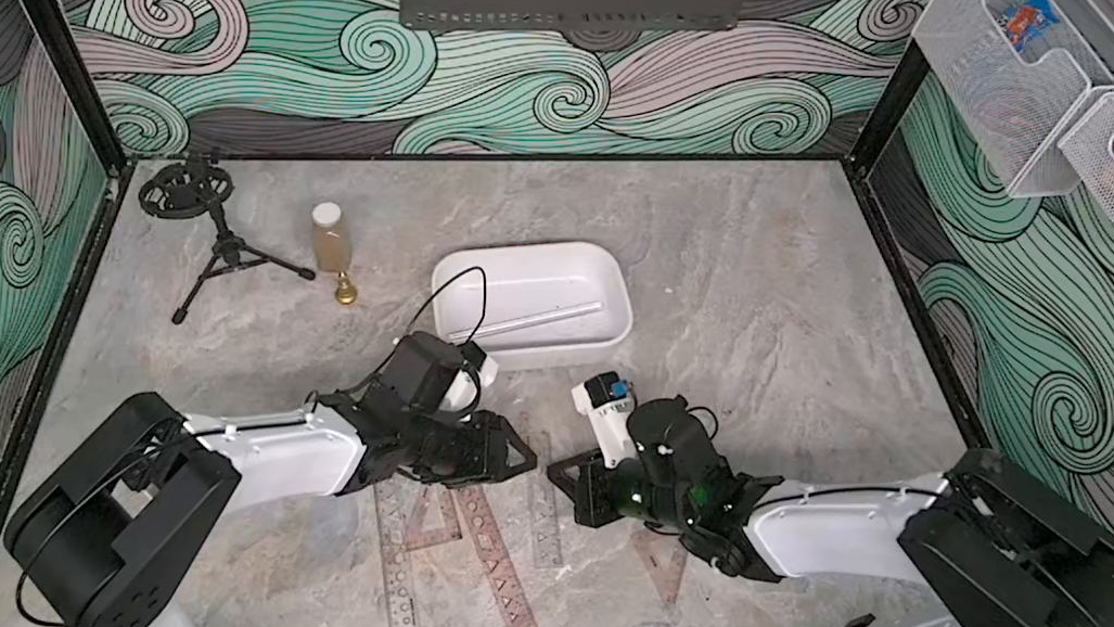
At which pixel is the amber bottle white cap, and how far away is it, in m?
(332, 229), 1.036 m
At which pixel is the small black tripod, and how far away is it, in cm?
(184, 189), 87.4 cm
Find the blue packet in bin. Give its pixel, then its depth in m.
(1035, 11), 0.848 m
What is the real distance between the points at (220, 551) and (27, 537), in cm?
42.5
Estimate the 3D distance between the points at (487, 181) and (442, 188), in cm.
7.1
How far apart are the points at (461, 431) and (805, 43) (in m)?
0.760
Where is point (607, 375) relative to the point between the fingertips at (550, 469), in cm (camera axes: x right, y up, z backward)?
5.2, 11.8, 6.7
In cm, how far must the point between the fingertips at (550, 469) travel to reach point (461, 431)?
15.7
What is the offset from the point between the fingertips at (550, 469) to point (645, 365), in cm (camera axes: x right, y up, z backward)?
13.5, 9.8, -11.0
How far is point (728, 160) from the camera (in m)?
1.267
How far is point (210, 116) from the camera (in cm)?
121.5
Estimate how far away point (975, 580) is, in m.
0.446
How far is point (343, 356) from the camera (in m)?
1.014
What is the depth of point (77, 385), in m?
0.983
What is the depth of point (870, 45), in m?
1.122
